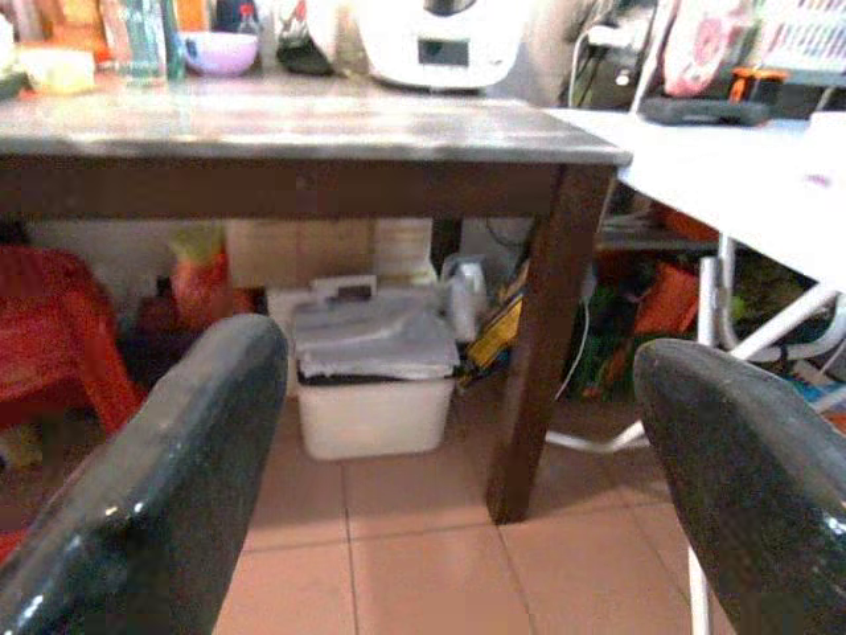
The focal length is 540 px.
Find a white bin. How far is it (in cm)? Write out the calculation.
Pixel: (380, 417)
Opposite edges: (301, 423), (448, 416)
Apparent size = √((448 − 301)² + (423 − 416)²) = 147 px
Actual size ≈ 28.4 cm
Distance = focal length × actual size / apparent size = 540 × 28.4 / 147 = 104.3 cm
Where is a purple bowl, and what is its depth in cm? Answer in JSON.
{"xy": [213, 53], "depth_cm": 87.2}
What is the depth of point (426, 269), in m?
1.189
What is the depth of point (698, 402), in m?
0.081
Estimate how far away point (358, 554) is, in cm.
91.2
